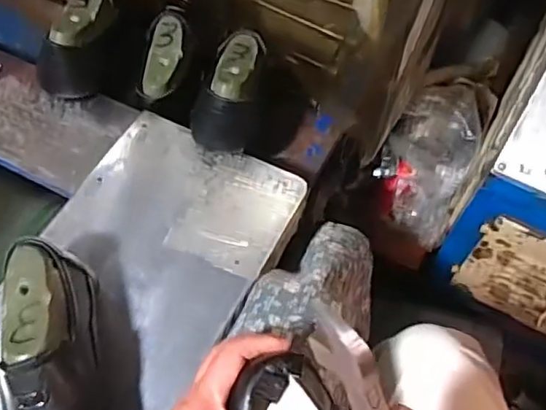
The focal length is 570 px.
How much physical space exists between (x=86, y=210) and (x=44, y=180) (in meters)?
0.07

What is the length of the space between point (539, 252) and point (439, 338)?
36.8cm

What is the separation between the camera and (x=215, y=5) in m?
0.71

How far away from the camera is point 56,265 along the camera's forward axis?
0.51 m

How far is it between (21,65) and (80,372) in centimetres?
45.3

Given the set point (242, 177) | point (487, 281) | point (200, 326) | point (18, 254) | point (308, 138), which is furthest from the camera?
point (487, 281)

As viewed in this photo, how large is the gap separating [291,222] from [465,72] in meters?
0.71

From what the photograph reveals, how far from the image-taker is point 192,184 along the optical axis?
627mm

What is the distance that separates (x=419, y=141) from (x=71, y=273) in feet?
2.26

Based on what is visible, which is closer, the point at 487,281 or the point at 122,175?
the point at 122,175

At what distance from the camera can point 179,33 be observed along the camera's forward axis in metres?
0.71

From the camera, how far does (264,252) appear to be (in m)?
0.58

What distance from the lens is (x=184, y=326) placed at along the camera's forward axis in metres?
0.55

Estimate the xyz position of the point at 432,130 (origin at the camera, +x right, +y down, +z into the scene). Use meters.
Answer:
(0.292, -0.137, 1.035)

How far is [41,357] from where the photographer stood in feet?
1.47

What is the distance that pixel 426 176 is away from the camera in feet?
3.32

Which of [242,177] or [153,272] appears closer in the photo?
[153,272]

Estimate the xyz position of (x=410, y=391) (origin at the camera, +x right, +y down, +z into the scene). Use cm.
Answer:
(12.7, 17.3, 52.7)

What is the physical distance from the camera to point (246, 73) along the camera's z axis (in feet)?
2.02

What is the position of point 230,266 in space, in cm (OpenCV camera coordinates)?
(-4.3, 6.3, 58.0)

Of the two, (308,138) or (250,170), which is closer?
(250,170)

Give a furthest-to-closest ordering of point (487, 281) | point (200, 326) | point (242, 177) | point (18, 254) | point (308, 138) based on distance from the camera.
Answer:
point (487, 281) > point (308, 138) > point (242, 177) > point (200, 326) > point (18, 254)

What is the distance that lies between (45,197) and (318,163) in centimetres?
32.7
